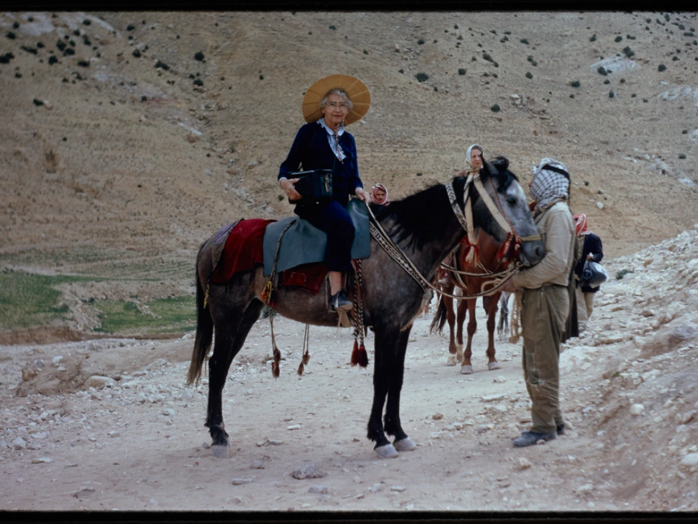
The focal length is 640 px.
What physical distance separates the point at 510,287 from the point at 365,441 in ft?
9.12

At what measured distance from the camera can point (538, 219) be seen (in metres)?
5.37

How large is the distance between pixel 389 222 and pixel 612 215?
33.7m

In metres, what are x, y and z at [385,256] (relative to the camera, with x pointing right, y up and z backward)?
(0.33, 0.05, -5.68)

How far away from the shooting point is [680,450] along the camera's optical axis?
13.8 feet

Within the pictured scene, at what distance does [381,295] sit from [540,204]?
1559 millimetres

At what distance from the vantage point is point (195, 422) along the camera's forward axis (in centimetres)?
748

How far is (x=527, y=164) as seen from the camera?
42.0m

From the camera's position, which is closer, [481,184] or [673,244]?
[481,184]

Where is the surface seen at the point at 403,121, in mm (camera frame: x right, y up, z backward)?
(4034, 10356, -46980)

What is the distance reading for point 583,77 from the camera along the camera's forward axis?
55.4 meters

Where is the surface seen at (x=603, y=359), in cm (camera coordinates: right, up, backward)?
(274, -105, -687)

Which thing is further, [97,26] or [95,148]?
[97,26]

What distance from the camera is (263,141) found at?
45.6 m

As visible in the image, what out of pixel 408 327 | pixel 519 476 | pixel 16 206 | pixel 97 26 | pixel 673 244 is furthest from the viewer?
pixel 97 26

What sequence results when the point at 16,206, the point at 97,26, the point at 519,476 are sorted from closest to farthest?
the point at 519,476, the point at 16,206, the point at 97,26

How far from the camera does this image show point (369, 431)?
573 cm

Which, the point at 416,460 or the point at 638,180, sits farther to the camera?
the point at 638,180

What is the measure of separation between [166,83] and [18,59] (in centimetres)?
1082

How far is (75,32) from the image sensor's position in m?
55.0

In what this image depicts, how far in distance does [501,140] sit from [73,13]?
134 ft

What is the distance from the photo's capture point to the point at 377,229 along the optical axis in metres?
5.76

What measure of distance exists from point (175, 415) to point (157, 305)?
1255 centimetres
